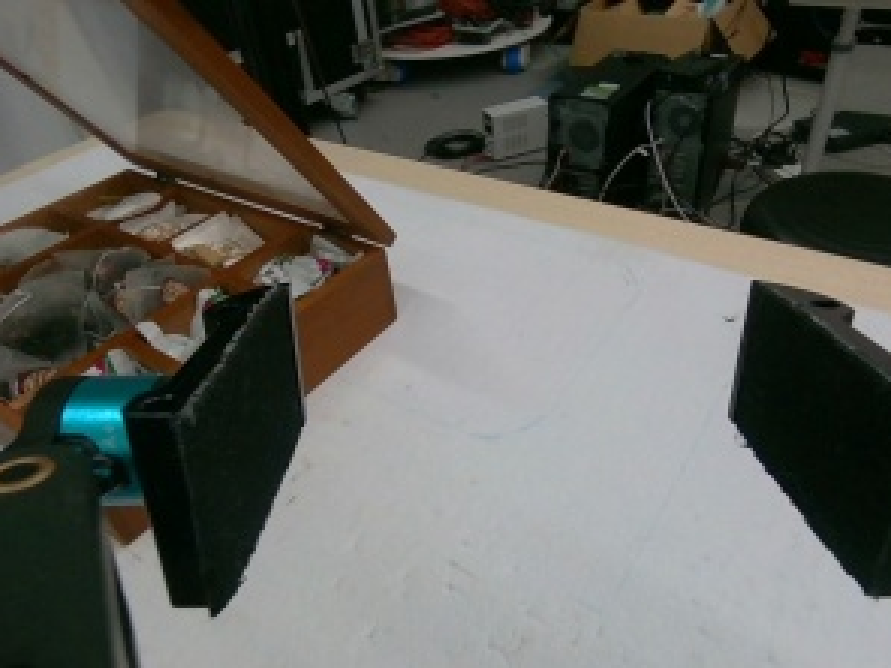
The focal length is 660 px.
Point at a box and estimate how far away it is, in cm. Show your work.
Pixel: (684, 34)
Opposite edges: (576, 33), (769, 33)
Size in pixels = 769 − 576 = 193 px
Physical size ≈ 69.9 cm
Distance from the camera = focal length × physical size ÷ size in pixels = 660 × 69.9 ÷ 193 = 239.0 cm
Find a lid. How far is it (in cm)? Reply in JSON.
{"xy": [185, 118], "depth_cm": 35.7}
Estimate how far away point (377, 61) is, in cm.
267.5
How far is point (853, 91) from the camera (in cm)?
152.1
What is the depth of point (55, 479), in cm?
6.7
